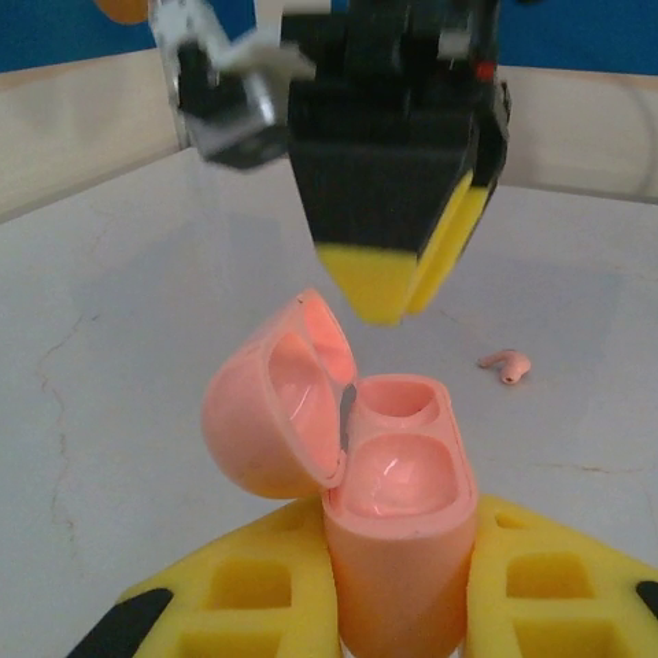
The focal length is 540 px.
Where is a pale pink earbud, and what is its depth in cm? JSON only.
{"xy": [518, 363], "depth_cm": 33.8}
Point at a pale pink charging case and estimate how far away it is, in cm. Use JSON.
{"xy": [399, 490], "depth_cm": 7.2}
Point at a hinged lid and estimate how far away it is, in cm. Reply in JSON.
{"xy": [272, 405], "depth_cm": 6.3}
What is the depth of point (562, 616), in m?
0.056
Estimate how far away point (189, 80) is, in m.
0.202
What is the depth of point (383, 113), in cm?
17.1
